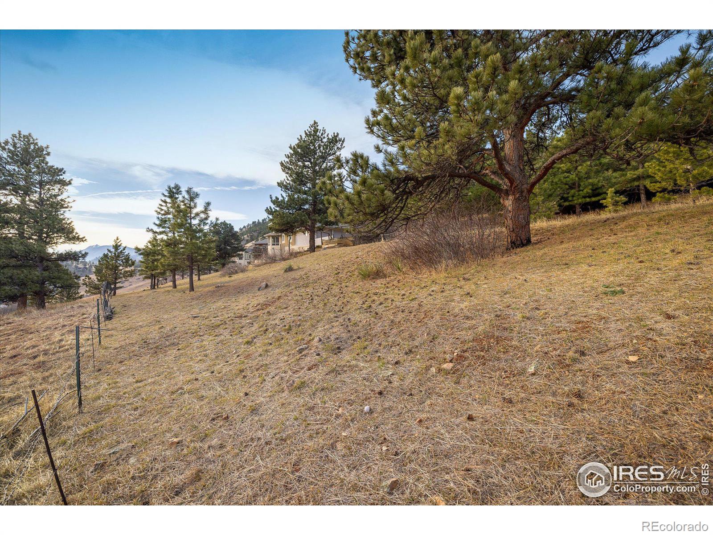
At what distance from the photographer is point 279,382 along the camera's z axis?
130 inches

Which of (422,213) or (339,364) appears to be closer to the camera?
(339,364)

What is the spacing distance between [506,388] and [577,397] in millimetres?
507

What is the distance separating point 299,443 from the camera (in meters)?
2.23

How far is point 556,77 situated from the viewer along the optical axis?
204 inches

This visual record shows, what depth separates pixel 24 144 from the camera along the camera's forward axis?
15.5 m

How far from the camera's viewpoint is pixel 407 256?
750 centimetres

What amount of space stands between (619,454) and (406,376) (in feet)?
5.49

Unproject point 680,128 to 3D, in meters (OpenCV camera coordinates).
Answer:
(5.33, -2.29, 4.24)

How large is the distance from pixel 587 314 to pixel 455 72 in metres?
4.32

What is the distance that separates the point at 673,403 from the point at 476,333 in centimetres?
162

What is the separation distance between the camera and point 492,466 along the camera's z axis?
171 centimetres

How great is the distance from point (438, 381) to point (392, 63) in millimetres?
6418

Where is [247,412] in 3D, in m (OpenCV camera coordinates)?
(-1.19, 1.57, 2.79)

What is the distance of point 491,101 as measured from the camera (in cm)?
408

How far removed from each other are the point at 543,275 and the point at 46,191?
84.5ft

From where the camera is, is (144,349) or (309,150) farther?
(309,150)

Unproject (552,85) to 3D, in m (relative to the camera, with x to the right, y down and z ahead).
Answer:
(4.08, -3.78, 5.35)

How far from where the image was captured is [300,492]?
1759 mm

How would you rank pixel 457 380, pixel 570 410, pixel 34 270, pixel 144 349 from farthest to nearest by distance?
1. pixel 34 270
2. pixel 144 349
3. pixel 457 380
4. pixel 570 410

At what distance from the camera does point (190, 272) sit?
14.9 m

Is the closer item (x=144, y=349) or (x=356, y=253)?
(x=144, y=349)

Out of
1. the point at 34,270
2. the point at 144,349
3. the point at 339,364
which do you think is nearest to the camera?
the point at 339,364
